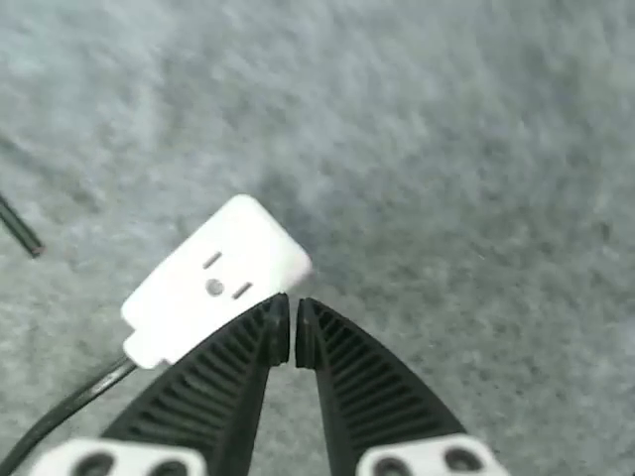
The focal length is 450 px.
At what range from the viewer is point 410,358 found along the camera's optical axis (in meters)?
0.15

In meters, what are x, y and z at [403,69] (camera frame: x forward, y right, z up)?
(0.140, 0.024, 0.053)

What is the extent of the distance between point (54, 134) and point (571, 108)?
163 millimetres

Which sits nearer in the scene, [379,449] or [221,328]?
[379,449]

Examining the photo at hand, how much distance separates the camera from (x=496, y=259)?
0.491 feet

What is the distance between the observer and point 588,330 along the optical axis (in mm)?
154

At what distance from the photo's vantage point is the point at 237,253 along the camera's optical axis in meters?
0.14

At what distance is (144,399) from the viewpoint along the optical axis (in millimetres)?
86

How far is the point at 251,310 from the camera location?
118 mm

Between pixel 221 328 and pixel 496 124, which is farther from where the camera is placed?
pixel 496 124

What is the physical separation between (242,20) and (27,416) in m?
0.15

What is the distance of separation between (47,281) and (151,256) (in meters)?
0.03

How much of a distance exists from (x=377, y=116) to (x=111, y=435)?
111 millimetres

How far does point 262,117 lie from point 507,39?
0.263 feet

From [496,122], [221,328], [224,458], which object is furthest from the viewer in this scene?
[496,122]

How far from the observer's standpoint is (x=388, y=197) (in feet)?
0.48

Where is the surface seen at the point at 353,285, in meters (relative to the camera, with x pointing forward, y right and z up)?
(0.149, 0.009, -0.016)

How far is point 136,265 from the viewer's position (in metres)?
0.14

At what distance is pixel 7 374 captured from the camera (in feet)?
0.49

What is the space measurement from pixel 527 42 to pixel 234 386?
0.13 meters

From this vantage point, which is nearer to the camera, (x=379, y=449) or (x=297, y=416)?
(x=379, y=449)

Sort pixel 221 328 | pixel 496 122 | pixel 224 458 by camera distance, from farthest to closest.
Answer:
pixel 496 122 > pixel 221 328 > pixel 224 458

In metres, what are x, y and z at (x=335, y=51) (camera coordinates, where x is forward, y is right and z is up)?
(0.139, 0.003, 0.058)
